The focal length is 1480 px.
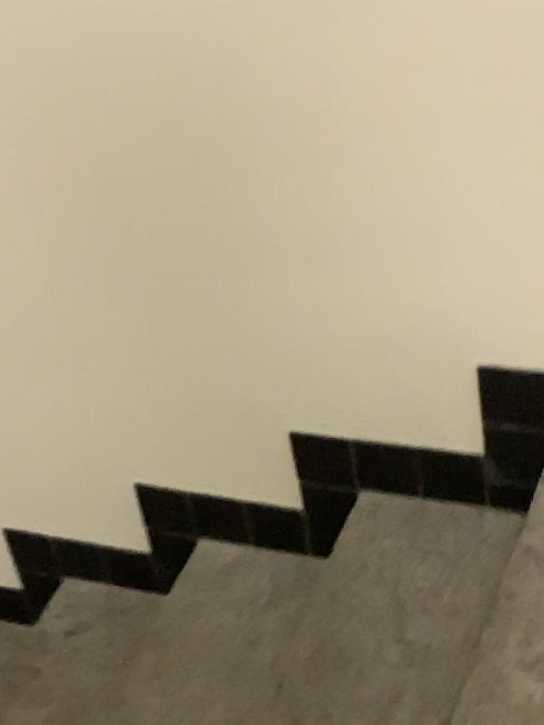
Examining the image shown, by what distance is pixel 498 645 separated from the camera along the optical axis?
1.70 m

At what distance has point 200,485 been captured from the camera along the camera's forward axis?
2343 millimetres

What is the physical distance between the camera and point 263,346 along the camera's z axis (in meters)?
2.12

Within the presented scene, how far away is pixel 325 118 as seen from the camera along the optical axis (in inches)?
72.7

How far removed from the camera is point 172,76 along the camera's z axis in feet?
6.20

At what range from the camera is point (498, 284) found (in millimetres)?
1903

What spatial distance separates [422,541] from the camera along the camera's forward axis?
6.67 ft

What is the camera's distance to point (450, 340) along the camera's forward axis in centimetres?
198

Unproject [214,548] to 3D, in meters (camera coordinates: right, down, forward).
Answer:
(-0.09, 0.30, 2.37)

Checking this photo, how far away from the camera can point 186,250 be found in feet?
6.77
